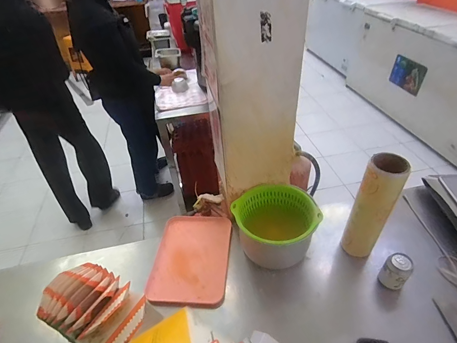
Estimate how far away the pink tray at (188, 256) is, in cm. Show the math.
Edges: (192, 215), (192, 307)
Real span ≈ 27.8 cm
Apparent span = 307 - 215 = 92 px
Focal length ≈ 280 px
Depth = focal length · real span / apparent span = 280 · 27.8 / 92 = 84.6 cm
